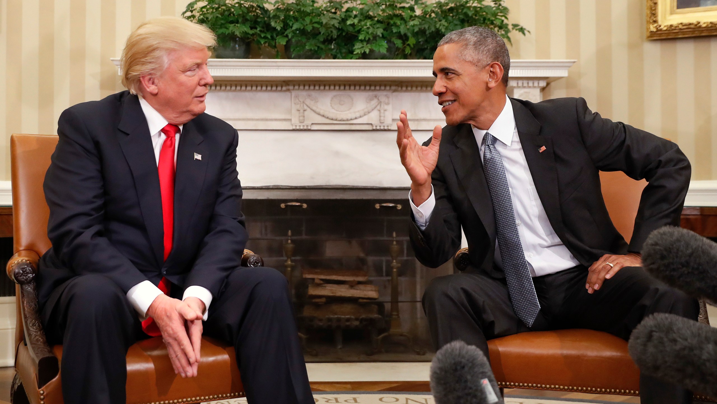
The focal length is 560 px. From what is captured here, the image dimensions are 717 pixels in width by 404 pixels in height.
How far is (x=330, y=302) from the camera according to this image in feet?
10.7

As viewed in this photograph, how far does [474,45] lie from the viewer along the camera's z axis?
6.16ft

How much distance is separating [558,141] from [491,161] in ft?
0.76

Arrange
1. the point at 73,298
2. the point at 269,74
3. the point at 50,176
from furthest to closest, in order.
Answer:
1. the point at 269,74
2. the point at 50,176
3. the point at 73,298

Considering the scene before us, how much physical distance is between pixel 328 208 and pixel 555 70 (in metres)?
1.50

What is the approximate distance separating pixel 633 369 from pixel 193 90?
4.78ft

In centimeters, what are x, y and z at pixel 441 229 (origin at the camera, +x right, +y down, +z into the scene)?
(25, 8, 169)

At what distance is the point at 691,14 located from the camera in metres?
3.12

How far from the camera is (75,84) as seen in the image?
3.26 meters

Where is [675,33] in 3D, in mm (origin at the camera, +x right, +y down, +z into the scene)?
(1785, -946, 3158)

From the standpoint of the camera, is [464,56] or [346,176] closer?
[464,56]

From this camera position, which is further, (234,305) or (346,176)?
(346,176)

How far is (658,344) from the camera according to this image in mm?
303

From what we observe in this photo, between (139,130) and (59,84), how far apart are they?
6.43 feet

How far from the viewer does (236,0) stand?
3.21m

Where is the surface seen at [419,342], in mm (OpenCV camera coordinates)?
(355, 817, 3260)

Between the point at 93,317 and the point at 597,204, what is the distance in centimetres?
149

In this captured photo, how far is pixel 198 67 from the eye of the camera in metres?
1.74

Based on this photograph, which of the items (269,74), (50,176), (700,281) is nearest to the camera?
(700,281)

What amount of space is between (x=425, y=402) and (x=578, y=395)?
78 cm

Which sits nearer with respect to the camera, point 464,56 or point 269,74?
point 464,56

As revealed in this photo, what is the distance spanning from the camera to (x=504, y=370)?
1.51m

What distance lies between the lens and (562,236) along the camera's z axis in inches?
68.2
